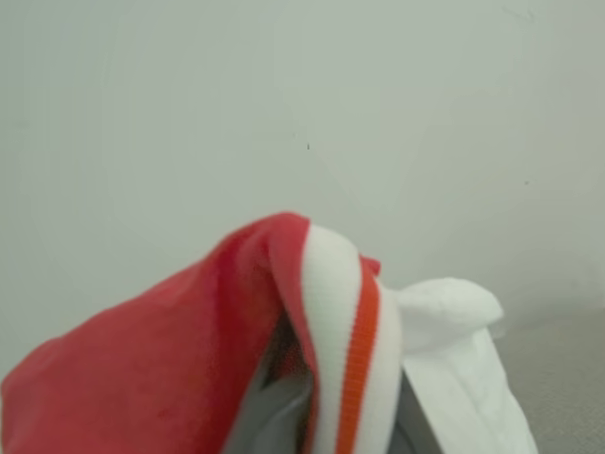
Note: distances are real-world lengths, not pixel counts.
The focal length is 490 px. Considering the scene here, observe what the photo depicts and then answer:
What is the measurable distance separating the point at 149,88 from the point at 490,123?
0.623 meters

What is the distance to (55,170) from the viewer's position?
562mm

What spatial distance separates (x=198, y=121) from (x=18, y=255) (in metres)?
0.266

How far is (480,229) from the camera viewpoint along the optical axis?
99.5 cm

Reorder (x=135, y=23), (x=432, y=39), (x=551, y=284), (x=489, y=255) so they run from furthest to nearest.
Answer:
(x=551, y=284)
(x=489, y=255)
(x=432, y=39)
(x=135, y=23)

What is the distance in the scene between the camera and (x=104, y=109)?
1.885ft

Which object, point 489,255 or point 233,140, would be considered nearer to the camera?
point 233,140

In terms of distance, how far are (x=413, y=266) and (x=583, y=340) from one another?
1.036ft

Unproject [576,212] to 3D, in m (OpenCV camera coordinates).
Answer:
(0.668, -0.036, 1.170)

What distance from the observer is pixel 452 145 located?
88.7 cm

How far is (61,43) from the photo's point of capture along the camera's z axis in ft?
1.759

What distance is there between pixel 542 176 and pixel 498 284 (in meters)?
0.254

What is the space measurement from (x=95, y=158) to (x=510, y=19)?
72.8 centimetres

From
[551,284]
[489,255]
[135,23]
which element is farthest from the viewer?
[551,284]

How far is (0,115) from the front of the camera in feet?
1.710

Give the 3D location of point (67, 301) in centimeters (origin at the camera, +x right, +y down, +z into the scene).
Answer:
(-29.3, 9.3, 60.4)

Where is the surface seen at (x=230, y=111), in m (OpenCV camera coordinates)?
(-0.093, -0.149, 0.654)

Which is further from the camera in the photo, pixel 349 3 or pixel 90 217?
pixel 349 3

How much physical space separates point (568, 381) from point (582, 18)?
2.436 ft

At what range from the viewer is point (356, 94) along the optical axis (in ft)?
2.460

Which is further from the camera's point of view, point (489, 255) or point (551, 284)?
point (551, 284)

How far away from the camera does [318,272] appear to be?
0.083 meters

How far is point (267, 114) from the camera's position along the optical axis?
683mm
